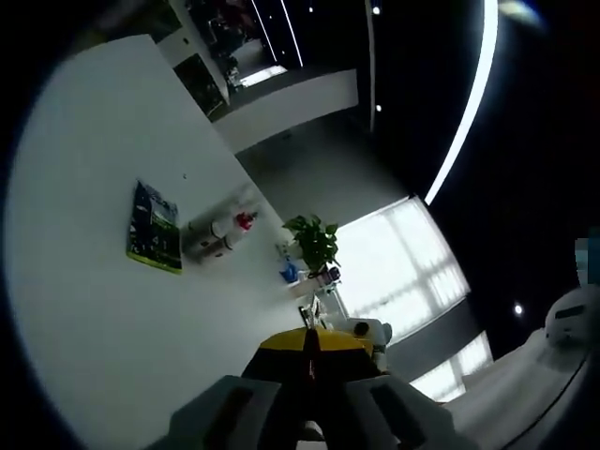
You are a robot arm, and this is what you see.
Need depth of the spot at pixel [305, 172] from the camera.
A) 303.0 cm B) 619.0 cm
A
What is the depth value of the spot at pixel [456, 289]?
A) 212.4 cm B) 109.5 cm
A
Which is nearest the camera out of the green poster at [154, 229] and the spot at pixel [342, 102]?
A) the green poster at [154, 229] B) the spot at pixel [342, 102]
A
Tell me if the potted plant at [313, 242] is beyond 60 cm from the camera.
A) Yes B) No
A
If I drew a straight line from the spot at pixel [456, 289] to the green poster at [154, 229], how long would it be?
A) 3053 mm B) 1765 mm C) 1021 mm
A
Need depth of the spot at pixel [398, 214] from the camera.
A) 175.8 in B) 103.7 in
B
